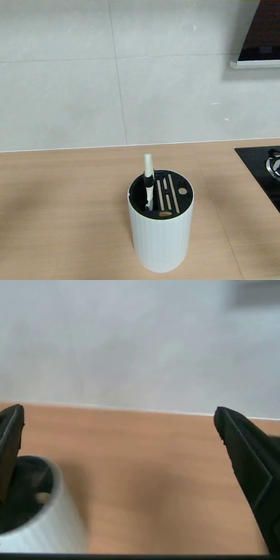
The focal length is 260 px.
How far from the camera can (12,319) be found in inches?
27.82

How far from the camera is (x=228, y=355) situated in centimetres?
66.8

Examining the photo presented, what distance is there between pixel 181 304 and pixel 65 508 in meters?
0.512

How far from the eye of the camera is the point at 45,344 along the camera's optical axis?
740 mm

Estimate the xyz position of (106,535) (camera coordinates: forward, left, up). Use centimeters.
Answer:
(49.7, 6.6, -22.9)

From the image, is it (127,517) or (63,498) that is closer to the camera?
(63,498)

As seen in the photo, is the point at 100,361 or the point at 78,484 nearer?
the point at 78,484

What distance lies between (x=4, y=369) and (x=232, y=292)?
2.372 ft

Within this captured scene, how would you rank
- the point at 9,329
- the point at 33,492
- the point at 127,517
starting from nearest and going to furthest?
the point at 33,492
the point at 127,517
the point at 9,329

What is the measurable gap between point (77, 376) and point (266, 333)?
0.514 m

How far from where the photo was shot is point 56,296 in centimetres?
64.7

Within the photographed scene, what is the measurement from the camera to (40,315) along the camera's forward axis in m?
0.685

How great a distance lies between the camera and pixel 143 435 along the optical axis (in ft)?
2.374

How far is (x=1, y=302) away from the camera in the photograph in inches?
26.83

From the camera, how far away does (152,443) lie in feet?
2.297

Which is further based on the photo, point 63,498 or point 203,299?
point 203,299

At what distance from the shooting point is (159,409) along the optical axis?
0.805 m

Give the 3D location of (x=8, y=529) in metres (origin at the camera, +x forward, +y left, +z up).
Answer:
(0.303, 0.168, -0.141)

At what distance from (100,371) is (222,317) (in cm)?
35.5

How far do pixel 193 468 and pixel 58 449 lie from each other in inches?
14.30

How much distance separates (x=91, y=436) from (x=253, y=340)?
1.563 ft

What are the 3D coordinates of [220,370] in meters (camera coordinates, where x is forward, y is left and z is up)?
(0.696, -0.204, 0.128)

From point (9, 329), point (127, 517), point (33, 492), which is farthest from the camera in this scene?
point (9, 329)
